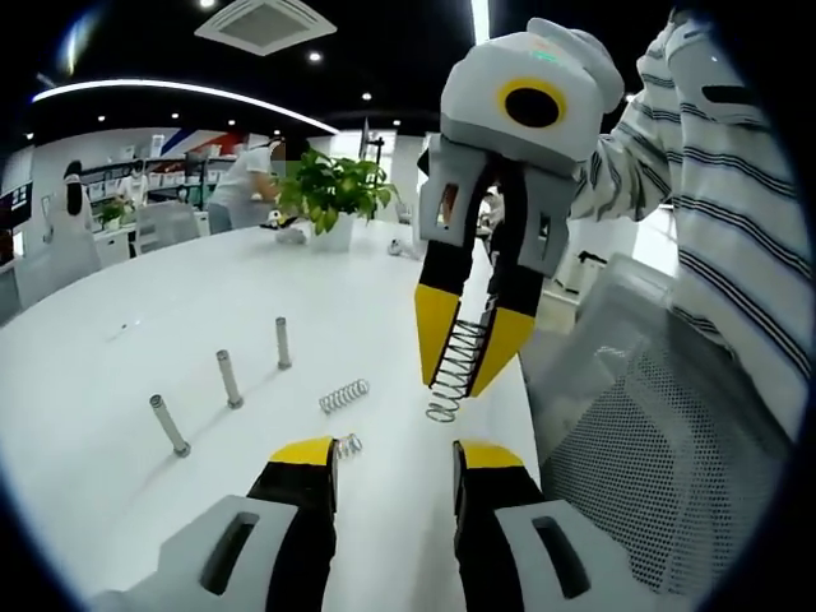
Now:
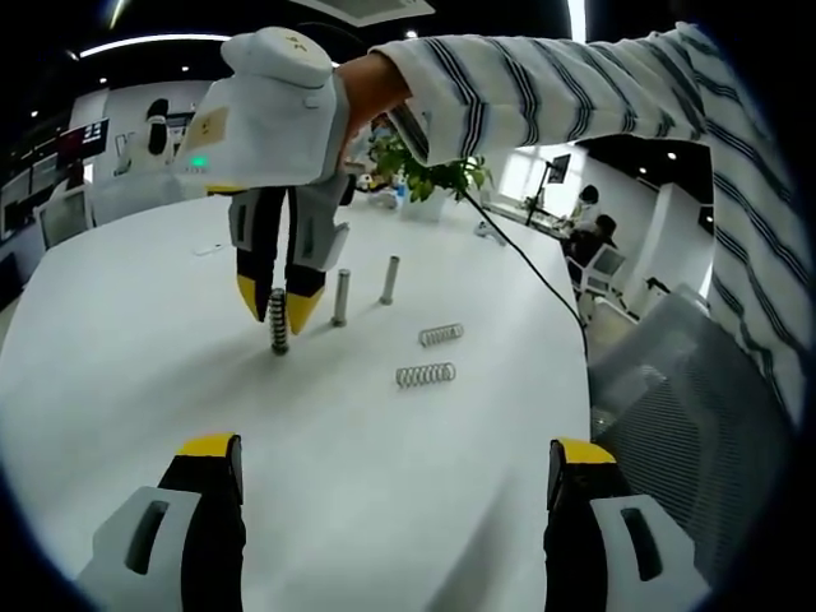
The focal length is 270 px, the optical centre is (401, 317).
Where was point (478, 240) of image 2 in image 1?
[392, 260]
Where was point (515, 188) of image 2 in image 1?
hidden
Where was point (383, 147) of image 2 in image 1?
[281, 182]
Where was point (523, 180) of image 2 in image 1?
hidden
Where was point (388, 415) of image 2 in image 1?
hidden
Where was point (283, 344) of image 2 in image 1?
[183, 443]
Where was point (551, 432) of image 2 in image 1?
hidden
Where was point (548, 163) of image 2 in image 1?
hidden
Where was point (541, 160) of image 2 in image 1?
hidden
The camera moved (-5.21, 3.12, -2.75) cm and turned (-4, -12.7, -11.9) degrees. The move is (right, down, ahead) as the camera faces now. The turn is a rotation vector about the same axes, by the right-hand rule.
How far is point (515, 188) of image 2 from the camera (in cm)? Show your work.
In image 1: hidden, so can't triangulate
Depth ≈ 468.1 cm
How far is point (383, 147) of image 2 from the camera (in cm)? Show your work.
In image 1: (281, 182)
Lens distortion: too large to triangulate
Depth ≈ 76.5 cm
